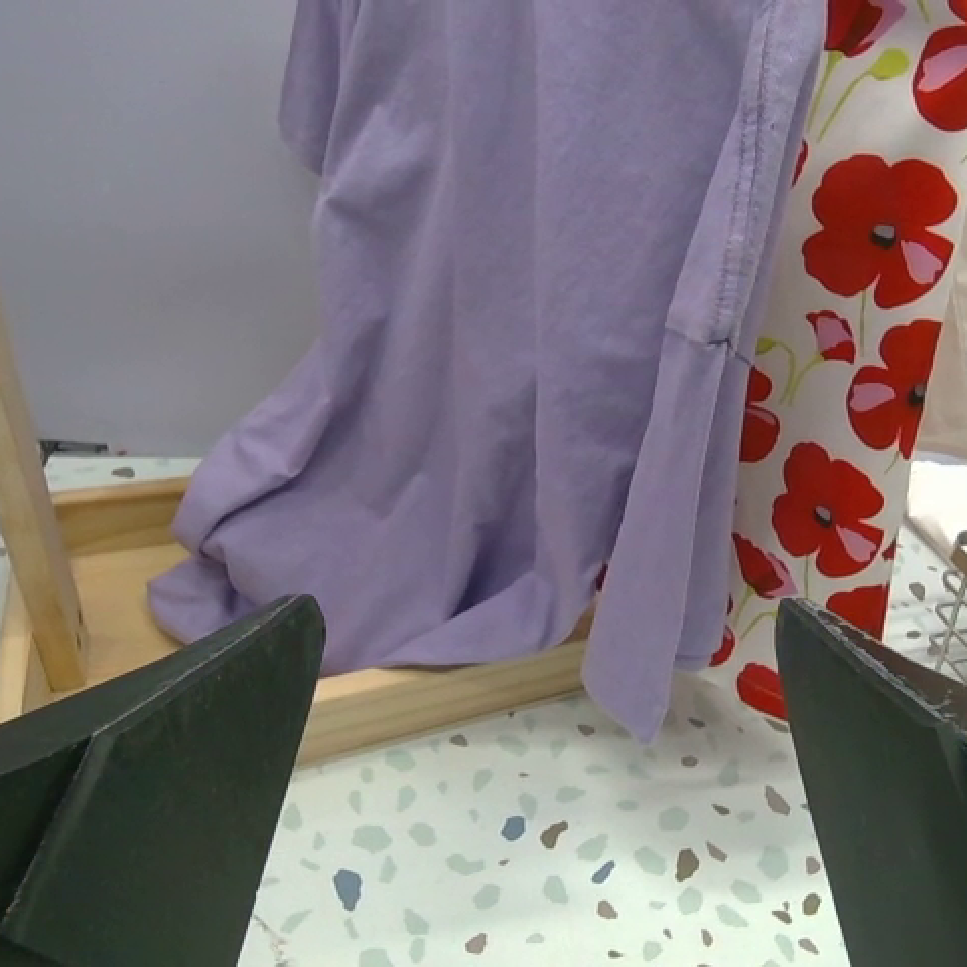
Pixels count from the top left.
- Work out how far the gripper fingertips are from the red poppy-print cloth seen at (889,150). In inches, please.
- 9.7 inches.
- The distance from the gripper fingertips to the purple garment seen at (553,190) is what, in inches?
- 9.2 inches.
